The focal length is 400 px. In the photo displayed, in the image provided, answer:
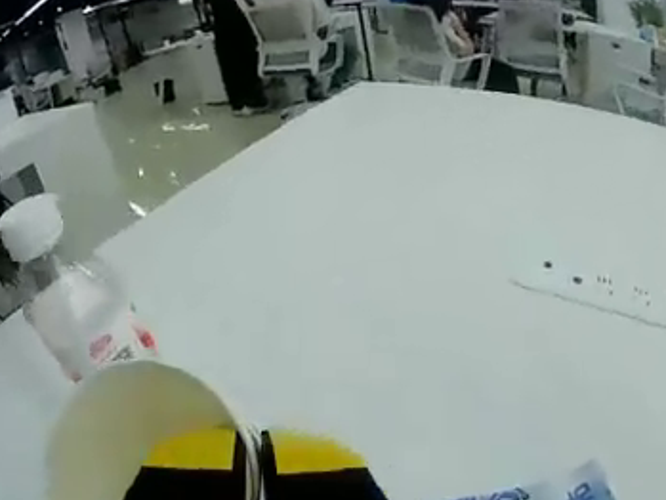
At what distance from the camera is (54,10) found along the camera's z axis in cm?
384.9

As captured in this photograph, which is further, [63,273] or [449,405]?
[449,405]

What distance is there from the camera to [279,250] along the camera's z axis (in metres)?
0.399

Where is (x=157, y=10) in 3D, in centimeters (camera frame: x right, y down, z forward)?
(-235.8, -352.0, 467.5)

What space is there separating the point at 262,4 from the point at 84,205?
1.726 m

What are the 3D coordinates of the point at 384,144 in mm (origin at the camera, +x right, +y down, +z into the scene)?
(81, -158, 590)

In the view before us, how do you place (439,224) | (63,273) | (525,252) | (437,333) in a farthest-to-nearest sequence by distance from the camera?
1. (439,224)
2. (525,252)
3. (437,333)
4. (63,273)

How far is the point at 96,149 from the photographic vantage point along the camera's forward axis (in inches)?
63.02

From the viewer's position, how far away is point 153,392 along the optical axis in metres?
0.101

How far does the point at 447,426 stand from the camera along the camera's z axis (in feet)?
0.744

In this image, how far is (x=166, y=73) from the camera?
449.9 cm

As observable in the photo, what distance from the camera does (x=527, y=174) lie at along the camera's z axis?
47.1cm

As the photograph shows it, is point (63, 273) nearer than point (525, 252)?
Yes

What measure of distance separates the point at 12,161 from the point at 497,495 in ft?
6.202

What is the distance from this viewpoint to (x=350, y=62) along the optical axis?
2.967 meters

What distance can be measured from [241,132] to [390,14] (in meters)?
1.500

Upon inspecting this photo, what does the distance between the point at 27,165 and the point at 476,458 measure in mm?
1860

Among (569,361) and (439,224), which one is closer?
(569,361)

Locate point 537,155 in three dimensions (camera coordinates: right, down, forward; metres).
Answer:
(0.298, -0.132, 0.516)

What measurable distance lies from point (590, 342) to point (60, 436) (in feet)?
1.075

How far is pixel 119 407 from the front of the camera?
0.329 feet

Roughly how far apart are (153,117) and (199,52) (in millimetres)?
905

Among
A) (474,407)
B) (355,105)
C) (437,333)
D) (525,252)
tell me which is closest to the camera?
(474,407)
